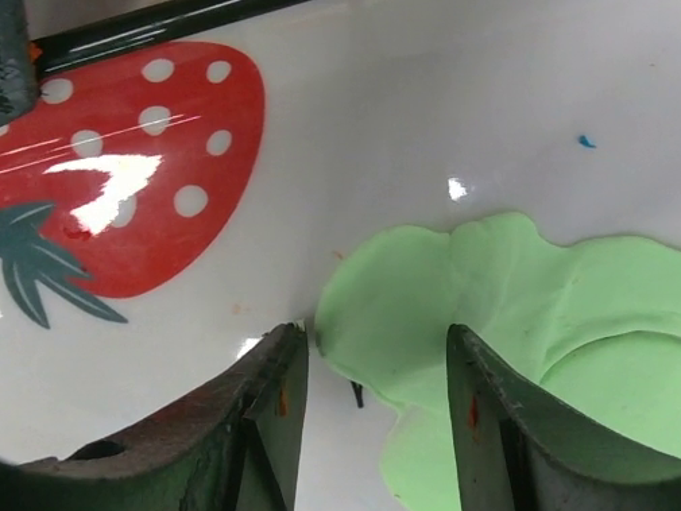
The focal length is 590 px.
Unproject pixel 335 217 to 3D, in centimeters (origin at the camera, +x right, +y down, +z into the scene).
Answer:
(-0.1, -0.9, 14.3)

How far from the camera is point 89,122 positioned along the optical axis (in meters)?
0.134

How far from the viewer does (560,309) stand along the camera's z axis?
0.153 m

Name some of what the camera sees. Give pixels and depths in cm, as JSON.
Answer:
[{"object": "dough", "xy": [572, 304], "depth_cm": 15.3}, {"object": "strawberry-print tray", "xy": [626, 86], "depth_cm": 13.1}]

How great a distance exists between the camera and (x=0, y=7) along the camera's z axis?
9.4 centimetres

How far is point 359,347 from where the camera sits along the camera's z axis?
0.156 meters

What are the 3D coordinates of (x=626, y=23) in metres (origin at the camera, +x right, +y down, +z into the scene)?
(0.065, -0.053, 0.127)

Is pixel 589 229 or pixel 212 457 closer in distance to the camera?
pixel 212 457

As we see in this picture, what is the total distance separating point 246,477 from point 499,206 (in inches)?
3.55

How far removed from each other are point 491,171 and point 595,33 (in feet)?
0.127

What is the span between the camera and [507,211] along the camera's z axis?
143mm

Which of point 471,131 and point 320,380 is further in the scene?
point 320,380

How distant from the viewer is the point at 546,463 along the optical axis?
2.48 inches

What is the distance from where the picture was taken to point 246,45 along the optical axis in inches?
5.02

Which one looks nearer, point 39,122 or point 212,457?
point 212,457

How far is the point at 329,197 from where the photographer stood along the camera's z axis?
0.141 metres

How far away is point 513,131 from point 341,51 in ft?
0.144
